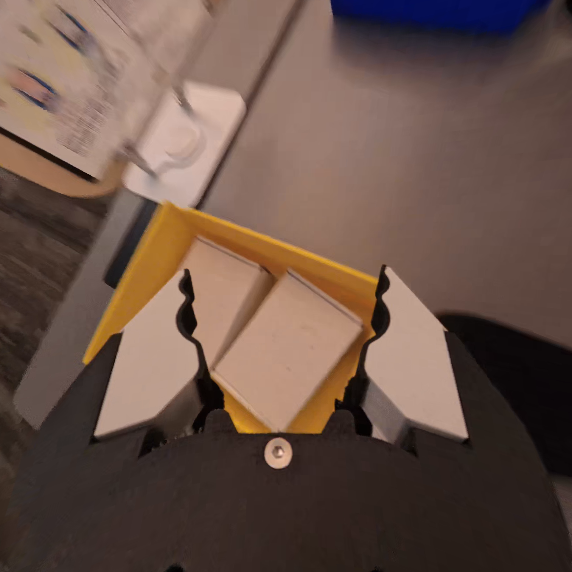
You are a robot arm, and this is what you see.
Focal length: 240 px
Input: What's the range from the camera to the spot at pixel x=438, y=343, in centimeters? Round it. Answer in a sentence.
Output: Relative to the camera, the spot at pixel x=438, y=343 sits at a depth of 8 cm.
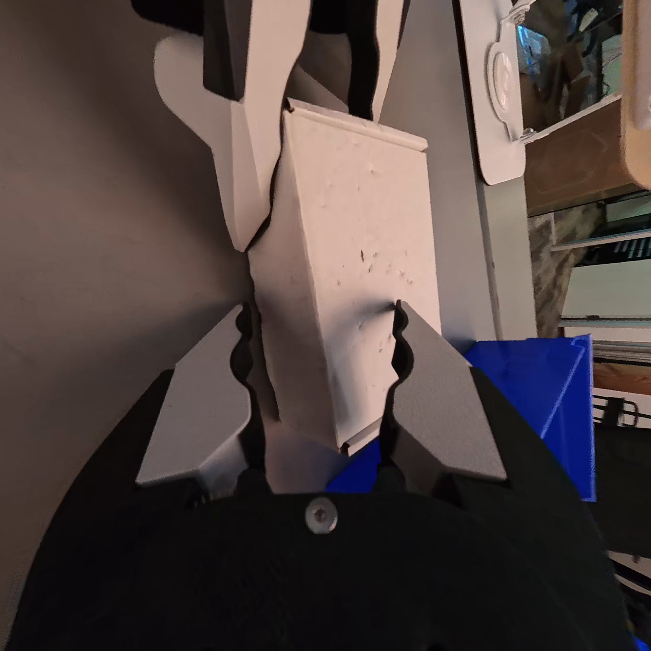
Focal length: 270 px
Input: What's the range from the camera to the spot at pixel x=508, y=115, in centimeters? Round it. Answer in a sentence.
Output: Relative to the camera, the spot at pixel x=508, y=115 sits at a depth of 36 cm.
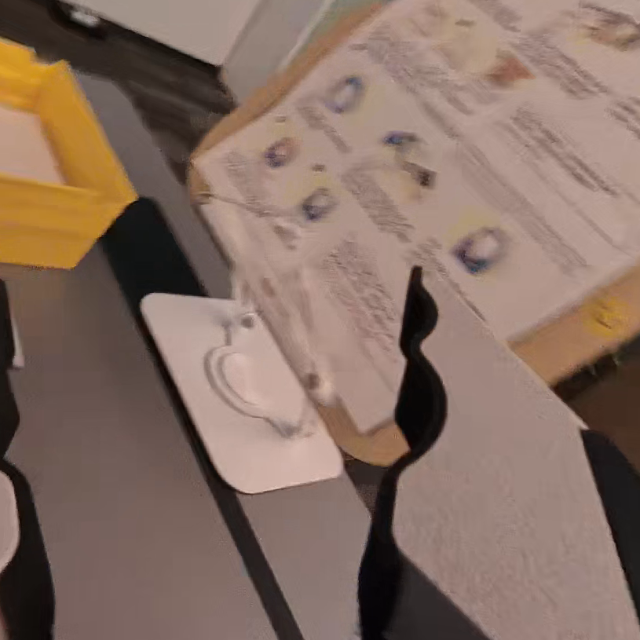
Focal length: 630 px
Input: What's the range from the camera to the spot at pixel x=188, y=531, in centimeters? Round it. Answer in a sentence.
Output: Relative to the camera, the spot at pixel x=188, y=531 sits at a depth of 46 cm.
